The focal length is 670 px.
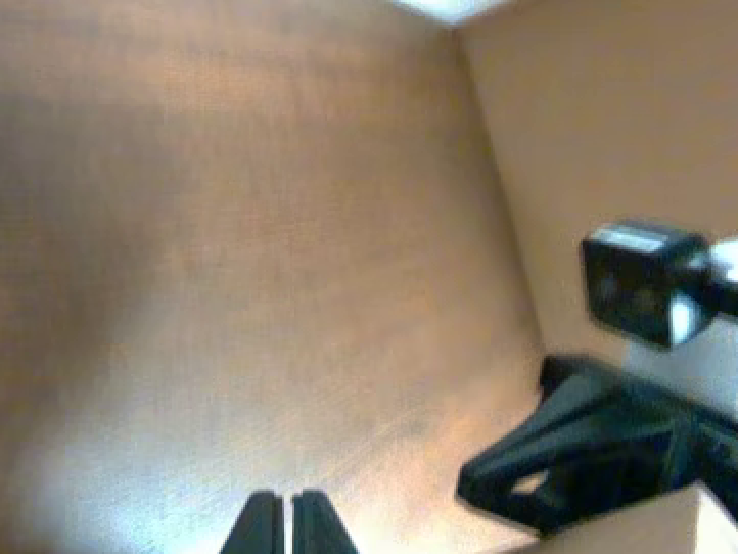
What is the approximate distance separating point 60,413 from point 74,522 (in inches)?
1.84

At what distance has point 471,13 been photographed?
0.831 meters

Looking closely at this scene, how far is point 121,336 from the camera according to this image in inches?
12.37

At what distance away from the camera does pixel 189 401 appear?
1.124 ft

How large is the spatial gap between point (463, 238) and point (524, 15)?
0.304 metres

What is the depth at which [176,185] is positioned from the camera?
0.371m

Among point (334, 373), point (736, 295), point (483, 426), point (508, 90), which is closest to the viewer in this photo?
point (736, 295)

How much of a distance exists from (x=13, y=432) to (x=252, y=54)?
0.312 metres

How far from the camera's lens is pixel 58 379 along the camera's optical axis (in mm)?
279

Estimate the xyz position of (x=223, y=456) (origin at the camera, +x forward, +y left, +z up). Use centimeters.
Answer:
(35.6, 8.0, -9.9)

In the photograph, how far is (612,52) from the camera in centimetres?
80.4

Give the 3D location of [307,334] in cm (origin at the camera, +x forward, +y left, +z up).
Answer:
(44.8, 4.2, -3.9)

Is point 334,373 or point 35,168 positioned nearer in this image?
point 35,168

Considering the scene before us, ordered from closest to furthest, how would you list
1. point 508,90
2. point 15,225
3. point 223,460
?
point 15,225 → point 223,460 → point 508,90

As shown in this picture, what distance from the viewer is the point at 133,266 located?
0.331 metres

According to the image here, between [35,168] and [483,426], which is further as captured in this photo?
[483,426]

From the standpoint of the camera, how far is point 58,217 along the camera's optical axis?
11.71 inches

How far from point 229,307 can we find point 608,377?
20.9cm

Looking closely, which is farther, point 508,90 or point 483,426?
point 508,90

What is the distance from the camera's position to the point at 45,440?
0.878ft

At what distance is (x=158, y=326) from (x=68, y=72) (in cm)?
13.6

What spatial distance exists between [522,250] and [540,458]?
672 millimetres

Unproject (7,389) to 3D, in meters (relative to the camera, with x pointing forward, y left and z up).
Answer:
(0.257, 0.149, -0.046)
